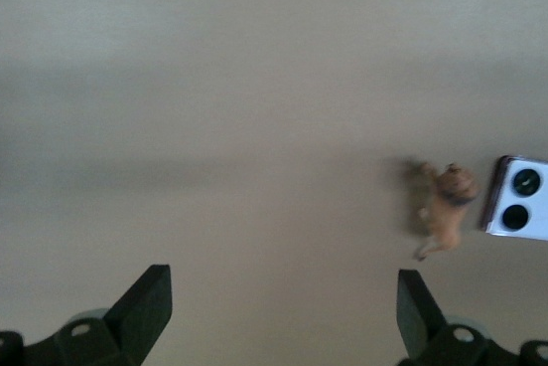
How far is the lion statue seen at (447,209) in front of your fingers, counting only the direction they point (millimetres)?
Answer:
roughly 187 millimetres
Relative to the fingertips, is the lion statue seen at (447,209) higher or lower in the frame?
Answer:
higher
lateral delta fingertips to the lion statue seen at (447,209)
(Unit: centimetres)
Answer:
right: 13.7 centimetres
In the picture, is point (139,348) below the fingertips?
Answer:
yes
